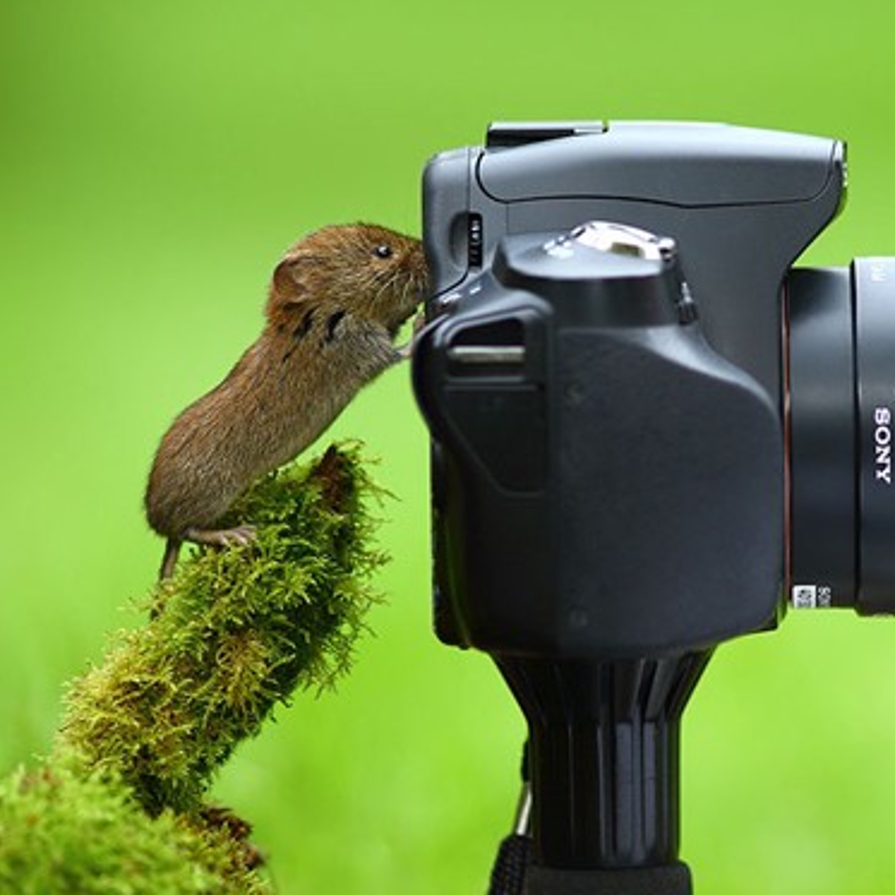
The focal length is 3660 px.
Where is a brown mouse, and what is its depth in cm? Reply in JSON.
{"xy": [286, 377], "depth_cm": 73.6}
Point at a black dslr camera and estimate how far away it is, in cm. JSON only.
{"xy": [745, 440], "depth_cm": 65.4}
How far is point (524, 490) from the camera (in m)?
0.650
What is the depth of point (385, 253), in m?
0.745
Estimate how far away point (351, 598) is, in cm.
73.0
